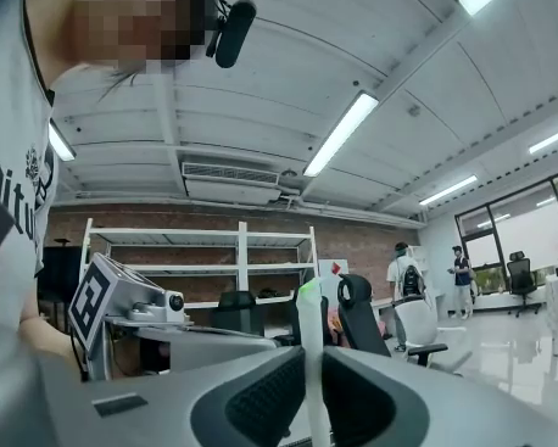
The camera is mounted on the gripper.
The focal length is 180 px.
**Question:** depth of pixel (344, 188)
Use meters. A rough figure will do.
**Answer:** 3.07 meters

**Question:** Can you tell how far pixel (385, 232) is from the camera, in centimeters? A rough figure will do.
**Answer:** 370 centimeters

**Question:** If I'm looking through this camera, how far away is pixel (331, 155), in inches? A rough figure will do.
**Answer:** 73 inches

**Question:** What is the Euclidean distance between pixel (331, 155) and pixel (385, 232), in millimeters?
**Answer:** 2769 millimeters

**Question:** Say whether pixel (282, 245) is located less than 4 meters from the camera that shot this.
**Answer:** yes

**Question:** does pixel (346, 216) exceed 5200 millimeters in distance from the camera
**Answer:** no

